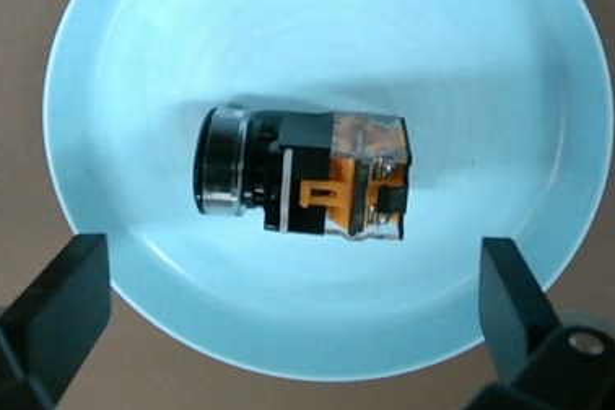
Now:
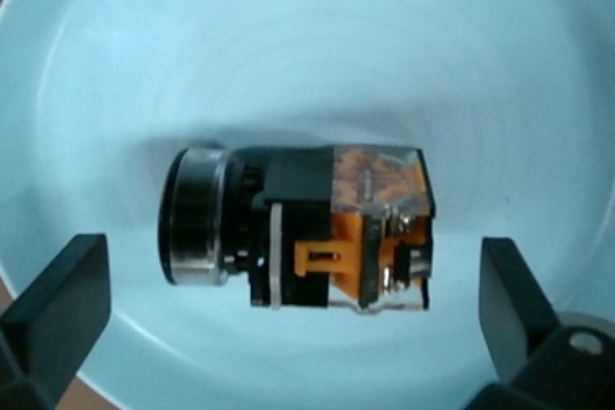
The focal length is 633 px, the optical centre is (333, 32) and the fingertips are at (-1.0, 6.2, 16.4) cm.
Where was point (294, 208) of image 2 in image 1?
[302, 153]
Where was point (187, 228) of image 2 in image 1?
[217, 168]
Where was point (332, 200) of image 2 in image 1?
[331, 149]
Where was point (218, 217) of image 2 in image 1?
[241, 160]
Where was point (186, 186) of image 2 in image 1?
[216, 135]
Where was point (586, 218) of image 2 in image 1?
[534, 181]
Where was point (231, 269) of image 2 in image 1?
[249, 203]
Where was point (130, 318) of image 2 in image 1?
[163, 247]
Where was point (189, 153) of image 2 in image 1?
[218, 111]
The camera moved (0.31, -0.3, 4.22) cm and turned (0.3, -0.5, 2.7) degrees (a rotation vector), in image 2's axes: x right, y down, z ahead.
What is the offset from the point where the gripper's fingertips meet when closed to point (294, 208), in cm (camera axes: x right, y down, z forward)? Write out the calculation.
Same point in image 1: (302, 153)
Lens distortion: small
Without the rotation = (302, 153) rotated by (-0.3, 0.5, -2.7) degrees = (313, 158)
Shift in y = 158 - 208 = -50 px
Pixels from centre = 158 - 32 = 126 px
Depth = (focal length * move down - pixels from centre * move ahead) / shift = (633 * (-0.3) - 126 * 4.22) / (-50) = (-189.9 - 531.72) / (-50) = -721.62 / (-50) = 14.4 cm
Right of the camera = (x - centre x) * depth / focal length = (294 - 333) * 14.4 / 633 = -0.9 cm
Down from the camera = (y - centre y) * depth / focal length = (208 - 32) * 14.4 / 633 = 4.0 cm
Offset = (right, down, depth) - fingertips = (-0.9, 4.0, 14.4) - (-1.0, 6.2, 16.4) = (0.1, -2.2, -2.0) cm
Between the fingers? no
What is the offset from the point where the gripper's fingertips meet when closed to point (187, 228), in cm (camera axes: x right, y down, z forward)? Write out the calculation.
Same point in image 1: (217, 168)
Lens distortion: small
Without the rotation = (217, 168) rotated by (-0.3, 0.5, -2.7) degrees = (229, 176)
Shift in y = 176 - 228 = -52 px
Pixels from centre = 176 - 32 = 144 px
Depth = (focal length * move down - pixels from centre * move ahead) / shift = (633 * (-0.3) - 144 * 4.22) / (-52) = (-189.9 - 607.68) / (-52) = -797.58 / (-52) = 15.3 cm
Right of the camera = (x - centre x) * depth / focal length = (187 - 333) * 15.3 / 633 = -3.5 cm
Down from the camera = (y - centre y) * depth / focal length = (228 - 32) * 15.3 / 633 = 4.7 cm
Offset = (right, down, depth) - fingertips = (-3.5, 4.7, 15.3) - (-1.0, 6.2, 16.4) = (-2.5, -1.5, -1.1) cm
Between the fingers? maybe
